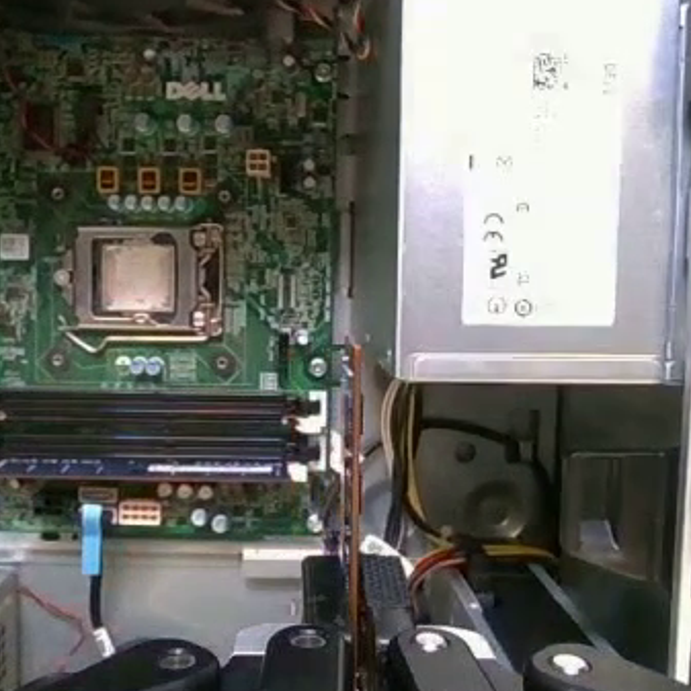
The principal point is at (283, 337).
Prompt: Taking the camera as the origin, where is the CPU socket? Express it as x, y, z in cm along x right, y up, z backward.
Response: (-6.3, 2.5, -36.5)

